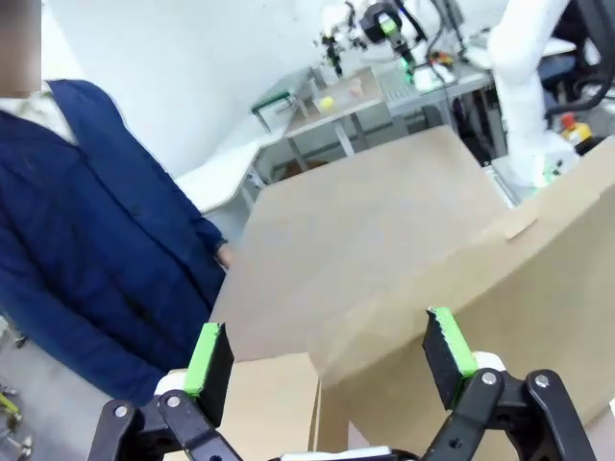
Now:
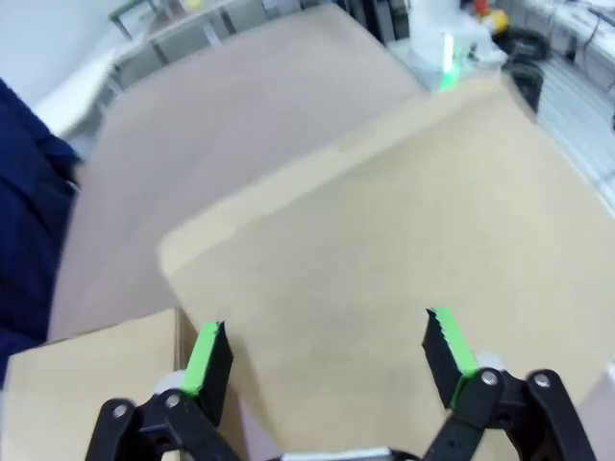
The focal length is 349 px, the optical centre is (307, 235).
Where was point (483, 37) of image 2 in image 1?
[568, 153]
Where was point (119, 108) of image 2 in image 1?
[264, 202]
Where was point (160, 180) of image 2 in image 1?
[301, 269]
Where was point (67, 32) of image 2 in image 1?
[206, 114]
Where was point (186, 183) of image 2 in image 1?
[321, 275]
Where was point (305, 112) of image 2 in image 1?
[416, 228]
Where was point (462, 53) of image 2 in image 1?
[550, 170]
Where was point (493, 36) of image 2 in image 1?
[577, 149]
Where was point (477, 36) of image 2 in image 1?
[563, 153]
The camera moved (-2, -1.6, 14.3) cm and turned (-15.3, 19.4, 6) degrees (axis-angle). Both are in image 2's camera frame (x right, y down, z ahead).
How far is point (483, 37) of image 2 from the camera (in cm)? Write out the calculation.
Same point in image 1: (568, 153)
Lens distortion: too large to triangulate
Estimated depth ≈ 59.0 cm
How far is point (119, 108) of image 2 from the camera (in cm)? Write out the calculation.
Same point in image 1: (264, 202)
Lens distortion: too large to triangulate
Estimated depth ≈ 70.5 cm
